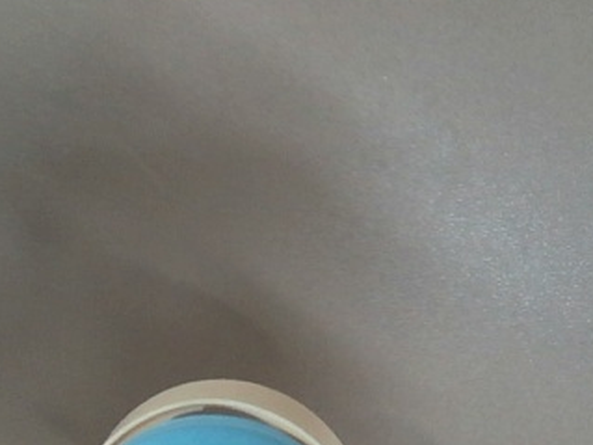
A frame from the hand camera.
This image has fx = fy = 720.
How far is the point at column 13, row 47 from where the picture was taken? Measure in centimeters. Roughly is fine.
approximately 21 centimeters
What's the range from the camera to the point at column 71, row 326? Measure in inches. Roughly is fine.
approximately 9 inches
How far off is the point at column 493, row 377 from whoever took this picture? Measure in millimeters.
approximately 218 millimeters
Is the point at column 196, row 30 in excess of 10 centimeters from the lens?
yes
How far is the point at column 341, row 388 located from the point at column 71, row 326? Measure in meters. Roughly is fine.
approximately 0.09 meters
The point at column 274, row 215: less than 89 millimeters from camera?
no
